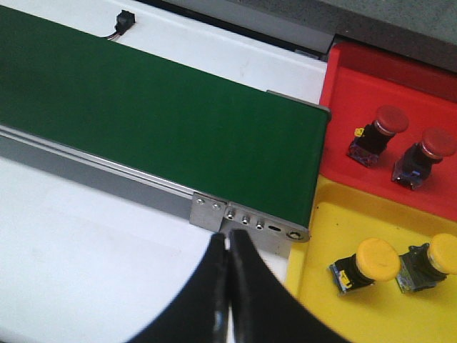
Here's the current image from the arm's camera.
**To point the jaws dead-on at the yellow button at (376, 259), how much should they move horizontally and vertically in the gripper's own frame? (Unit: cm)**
12.2 cm to the right / 10.9 cm down

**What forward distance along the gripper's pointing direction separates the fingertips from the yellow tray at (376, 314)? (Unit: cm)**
approximately 17.8 cm

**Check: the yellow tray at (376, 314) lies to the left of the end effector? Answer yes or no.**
no

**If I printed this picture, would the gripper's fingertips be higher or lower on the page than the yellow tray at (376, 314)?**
higher

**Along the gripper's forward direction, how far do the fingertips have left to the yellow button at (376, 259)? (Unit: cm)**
approximately 15.4 cm

